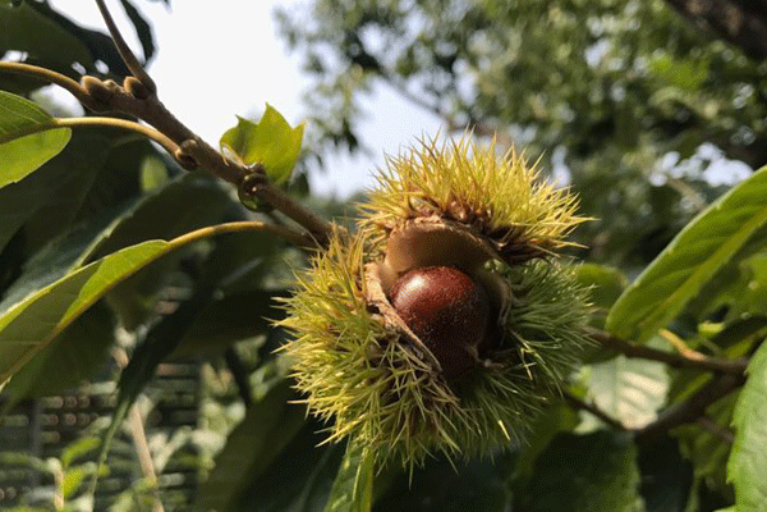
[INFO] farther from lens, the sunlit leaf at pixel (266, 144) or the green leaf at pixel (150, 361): The green leaf
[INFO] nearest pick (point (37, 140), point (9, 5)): Point (37, 140)
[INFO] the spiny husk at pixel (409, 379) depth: 29.9 cm
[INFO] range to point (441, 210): 31.9 cm
